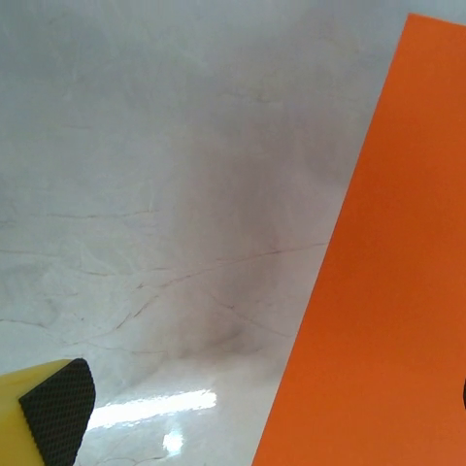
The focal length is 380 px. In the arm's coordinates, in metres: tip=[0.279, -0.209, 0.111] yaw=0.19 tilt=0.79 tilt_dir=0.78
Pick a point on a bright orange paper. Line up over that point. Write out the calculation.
Bright orange paper: at (403, 276)
Going straight down, the gripper lands at: (135, 308)
Gap right in the picture ≈ 0.062 m
Gap up in the picture ≈ 0.018 m
Picture right, in the arm's axes = (cos(yaw), sin(yaw)) = (cos(0.19), sin(0.19)) = (0.982, 0.189)
Picture up, in the arm's axes = (-sin(yaw), cos(yaw)) = (-0.189, 0.982)
Move = gap right · picture right + gap up · picture up = 0.062 · (0.982, 0.189) + 0.018 · (-0.189, 0.982) = (0.057, 0.029) m
Target = tip + move = (0.279, -0.209) + (0.057, 0.029) = (0.336, -0.180) m
Distance to move = √(0.057² + 0.029²) = 0.064 m
Lined up to begin with (within 0.02 m)? 0.064 ≥ 0.02, so no
